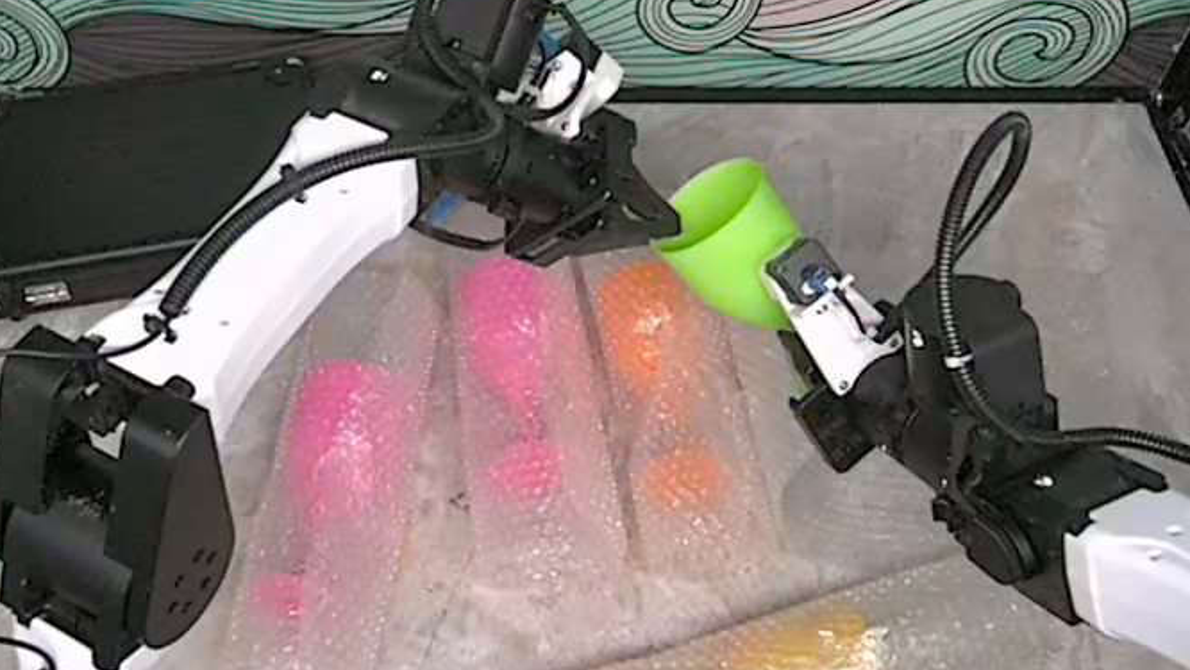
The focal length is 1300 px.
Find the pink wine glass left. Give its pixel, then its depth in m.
(351, 418), 0.915 m
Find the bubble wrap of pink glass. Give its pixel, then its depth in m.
(333, 599), 0.845 m
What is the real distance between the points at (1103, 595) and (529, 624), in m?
0.421
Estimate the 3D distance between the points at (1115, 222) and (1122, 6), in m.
0.213
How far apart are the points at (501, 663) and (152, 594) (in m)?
0.413
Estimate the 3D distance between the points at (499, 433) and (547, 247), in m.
0.191
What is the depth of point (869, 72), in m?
1.257
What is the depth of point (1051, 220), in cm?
114.3
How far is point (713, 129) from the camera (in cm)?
121.5
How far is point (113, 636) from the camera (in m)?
0.546
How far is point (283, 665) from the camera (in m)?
0.813
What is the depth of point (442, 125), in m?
0.657
